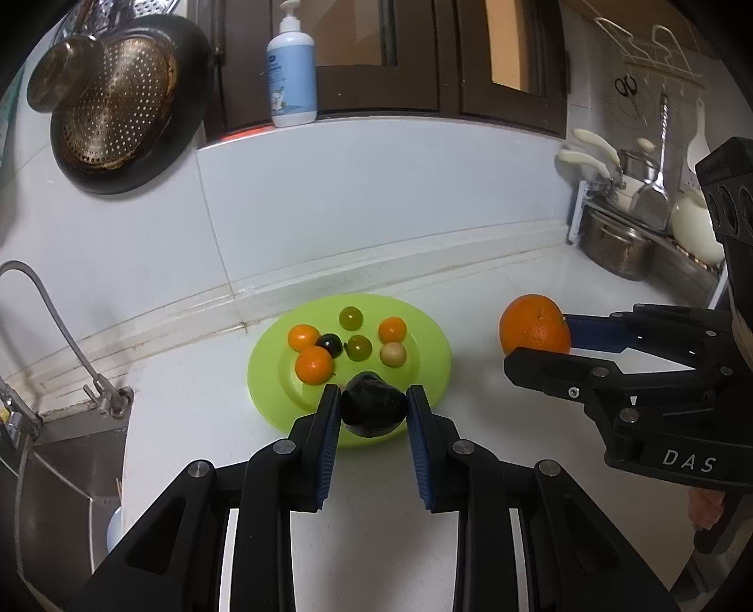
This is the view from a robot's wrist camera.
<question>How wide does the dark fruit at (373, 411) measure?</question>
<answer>2.6 centimetres</answer>
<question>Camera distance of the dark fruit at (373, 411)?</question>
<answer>About 10.6 centimetres.</answer>
